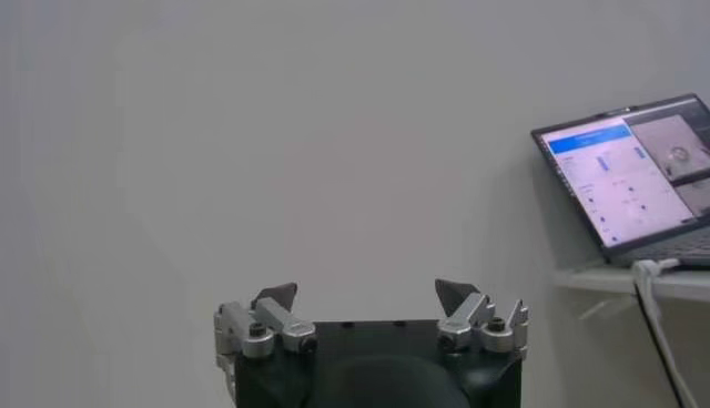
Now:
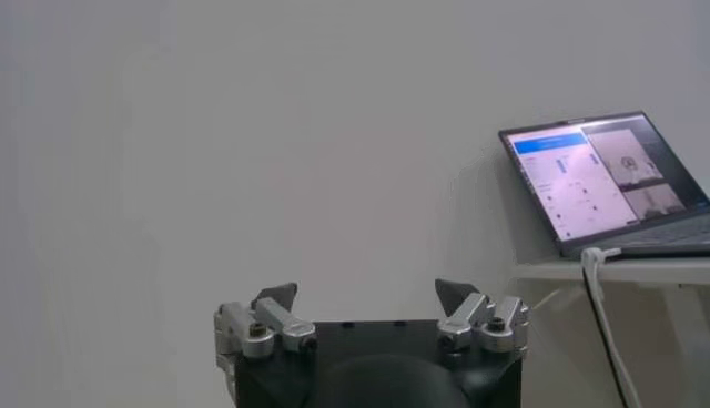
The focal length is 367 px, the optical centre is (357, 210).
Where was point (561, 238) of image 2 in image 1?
[607, 244]
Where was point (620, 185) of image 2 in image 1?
[671, 180]
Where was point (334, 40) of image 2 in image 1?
[352, 50]
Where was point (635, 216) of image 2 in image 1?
[690, 214]
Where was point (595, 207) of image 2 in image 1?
[643, 207]
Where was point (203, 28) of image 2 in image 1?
[219, 51]
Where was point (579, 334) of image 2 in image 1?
[631, 342]
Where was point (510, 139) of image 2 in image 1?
[545, 138]
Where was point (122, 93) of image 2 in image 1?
[146, 125]
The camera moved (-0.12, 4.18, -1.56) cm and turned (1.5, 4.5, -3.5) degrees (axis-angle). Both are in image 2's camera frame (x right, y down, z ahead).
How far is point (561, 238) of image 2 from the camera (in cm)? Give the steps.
Match in image 1: (607, 244)
Lens distortion: small
Corrected for the turn = (607, 244) rotated by (-1.5, -4.5, 3.5) degrees = (565, 266)
Parallax in y = 266 - 238 = 28 px
Pixels from centre = 266 - 210 = 56 px
Depth = (focal length · move down - pixels from centre · move ahead) / parallax = (367 · 4.18 - 56 · (-1.56)) / 28 = (1534.06 - (-87.36)) / 28 = 1621.42 / 28 = 57.9 cm
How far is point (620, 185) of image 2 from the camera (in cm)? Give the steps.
Match in image 1: (671, 180)
Lens distortion: small
Corrected for the turn = (671, 180) rotated by (-1.5, -4.5, 3.5) degrees = (625, 208)
Parallax in y = 208 - 185 = 23 px
Pixels from centre = 208 - 210 = -2 px
Depth = (focal length · move down - pixels from centre · move ahead) / parallax = (367 · 4.18 - (-2) · (-1.56)) / 23 = (1534.06 - 3.12) / 23 = 1530.94 / 23 = 66.6 cm
